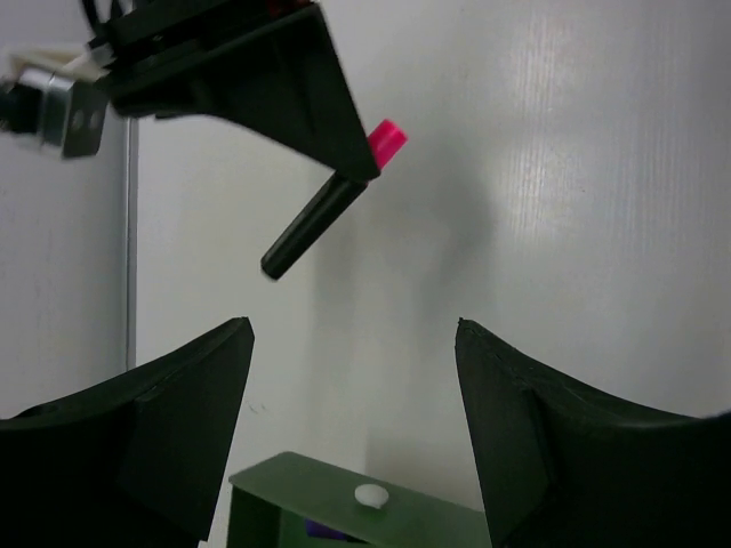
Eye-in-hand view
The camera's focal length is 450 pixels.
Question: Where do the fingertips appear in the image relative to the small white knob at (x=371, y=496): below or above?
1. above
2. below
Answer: 1. above

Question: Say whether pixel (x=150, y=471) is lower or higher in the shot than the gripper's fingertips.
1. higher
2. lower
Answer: 2. lower

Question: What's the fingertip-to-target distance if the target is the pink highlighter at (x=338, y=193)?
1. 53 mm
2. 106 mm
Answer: 2. 106 mm

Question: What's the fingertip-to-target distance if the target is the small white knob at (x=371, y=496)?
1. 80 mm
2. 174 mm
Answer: 2. 174 mm

